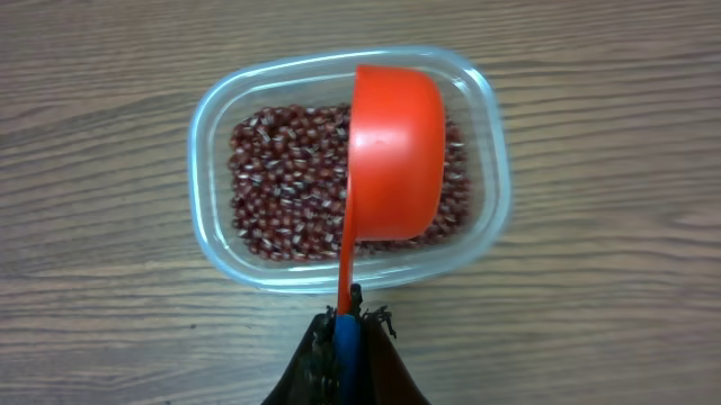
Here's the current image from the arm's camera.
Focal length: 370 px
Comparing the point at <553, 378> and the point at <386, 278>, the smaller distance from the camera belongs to the point at <386, 278>.
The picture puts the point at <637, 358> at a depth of 237 millimetres.
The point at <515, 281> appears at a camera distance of 244 millimetres.
